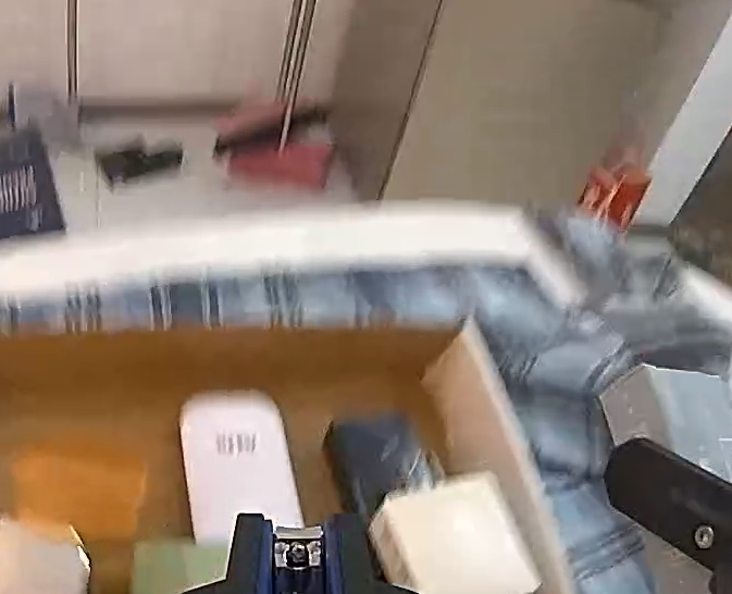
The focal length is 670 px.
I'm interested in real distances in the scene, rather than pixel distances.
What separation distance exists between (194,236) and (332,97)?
1474mm

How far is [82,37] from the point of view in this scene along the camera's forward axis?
1404 millimetres

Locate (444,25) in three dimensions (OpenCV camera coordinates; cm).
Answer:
(15.3, -50.6, 117.2)

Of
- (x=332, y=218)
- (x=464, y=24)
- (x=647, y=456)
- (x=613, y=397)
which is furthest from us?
(x=464, y=24)

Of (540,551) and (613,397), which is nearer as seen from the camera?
(613,397)

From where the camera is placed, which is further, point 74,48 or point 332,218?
point 74,48

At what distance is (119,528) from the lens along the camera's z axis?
18.8cm

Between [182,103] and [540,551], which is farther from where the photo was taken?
[182,103]

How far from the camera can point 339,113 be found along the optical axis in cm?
168.0

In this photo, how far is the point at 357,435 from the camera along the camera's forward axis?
0.261 metres

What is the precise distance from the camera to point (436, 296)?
359mm

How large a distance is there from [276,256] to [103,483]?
0.192 metres

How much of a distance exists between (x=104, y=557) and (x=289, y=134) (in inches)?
57.79

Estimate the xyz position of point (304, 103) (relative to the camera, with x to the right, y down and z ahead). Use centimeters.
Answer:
(-15.7, -51.8, 173.3)

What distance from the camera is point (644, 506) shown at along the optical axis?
142mm

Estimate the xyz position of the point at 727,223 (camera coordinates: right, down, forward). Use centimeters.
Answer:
(132.3, -29.1, 218.6)

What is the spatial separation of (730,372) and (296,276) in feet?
0.862

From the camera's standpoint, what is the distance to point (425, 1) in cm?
120.6

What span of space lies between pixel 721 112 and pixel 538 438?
167.1 cm

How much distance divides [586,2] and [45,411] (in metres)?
1.270

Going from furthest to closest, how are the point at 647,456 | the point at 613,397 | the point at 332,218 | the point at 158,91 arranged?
1. the point at 158,91
2. the point at 332,218
3. the point at 613,397
4. the point at 647,456

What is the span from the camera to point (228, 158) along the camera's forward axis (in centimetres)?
155.7

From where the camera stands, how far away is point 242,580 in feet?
0.306
